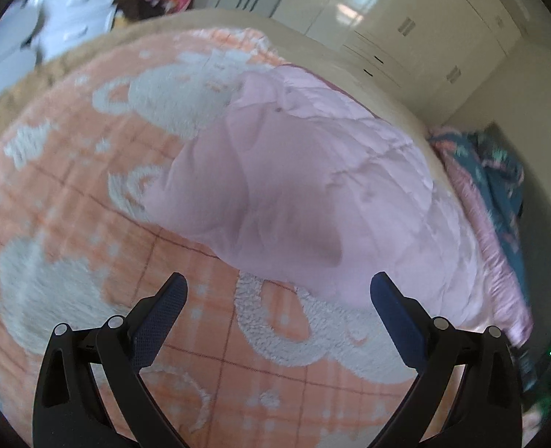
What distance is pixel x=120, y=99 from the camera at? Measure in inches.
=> approximately 7.9 in
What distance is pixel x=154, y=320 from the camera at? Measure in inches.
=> approximately 2.8 in
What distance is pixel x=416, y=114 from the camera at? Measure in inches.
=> approximately 83.6 in
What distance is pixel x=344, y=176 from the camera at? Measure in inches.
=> approximately 6.1 in
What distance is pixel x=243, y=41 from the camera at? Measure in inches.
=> approximately 15.8 in
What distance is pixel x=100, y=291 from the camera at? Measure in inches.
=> approximately 4.8 in
